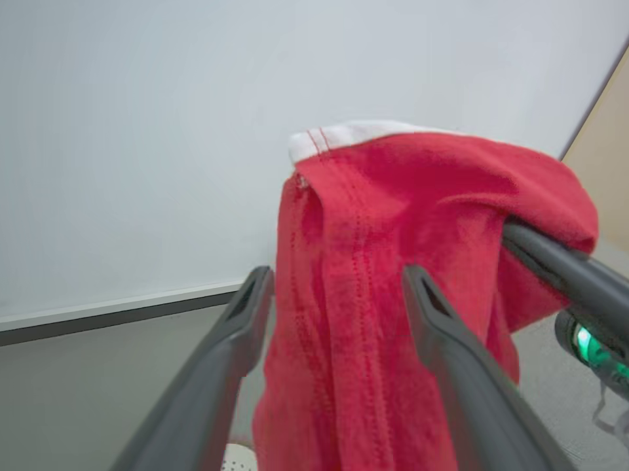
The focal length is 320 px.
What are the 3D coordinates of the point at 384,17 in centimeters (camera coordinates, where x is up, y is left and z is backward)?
(45.8, -14.8, -67.3)

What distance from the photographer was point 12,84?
45.1 cm

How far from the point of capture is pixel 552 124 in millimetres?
1243

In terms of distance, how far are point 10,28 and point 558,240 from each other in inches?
25.21

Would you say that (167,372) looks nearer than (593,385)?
No

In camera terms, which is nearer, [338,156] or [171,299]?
[338,156]

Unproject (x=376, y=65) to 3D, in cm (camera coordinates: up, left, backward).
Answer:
(38.1, -14.0, -72.2)

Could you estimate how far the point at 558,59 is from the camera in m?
1.033

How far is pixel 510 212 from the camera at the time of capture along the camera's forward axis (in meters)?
0.115

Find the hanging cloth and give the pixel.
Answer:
(363, 261)

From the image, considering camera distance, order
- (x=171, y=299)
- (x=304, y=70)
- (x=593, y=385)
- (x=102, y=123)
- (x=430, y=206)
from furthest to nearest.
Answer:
1. (x=171, y=299)
2. (x=304, y=70)
3. (x=102, y=123)
4. (x=593, y=385)
5. (x=430, y=206)

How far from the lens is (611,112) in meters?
1.114

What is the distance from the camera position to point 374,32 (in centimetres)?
67.7

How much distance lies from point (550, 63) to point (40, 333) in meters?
1.587

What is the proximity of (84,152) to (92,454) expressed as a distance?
1.619 feet

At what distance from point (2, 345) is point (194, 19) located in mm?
695

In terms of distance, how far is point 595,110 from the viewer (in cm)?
116.4

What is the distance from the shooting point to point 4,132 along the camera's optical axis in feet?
1.546
